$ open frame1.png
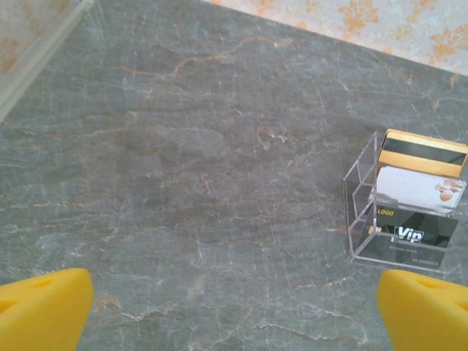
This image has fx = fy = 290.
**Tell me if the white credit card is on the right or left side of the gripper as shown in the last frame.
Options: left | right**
right

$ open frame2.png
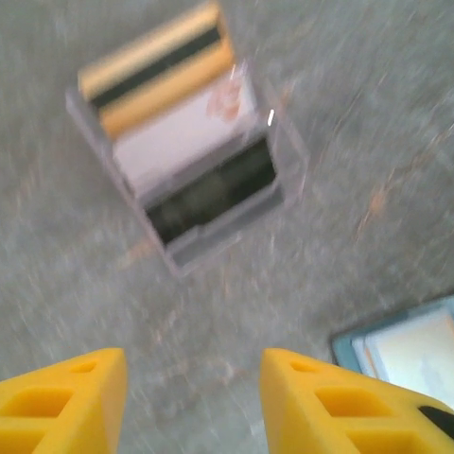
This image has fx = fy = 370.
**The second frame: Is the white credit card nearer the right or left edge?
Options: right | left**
left

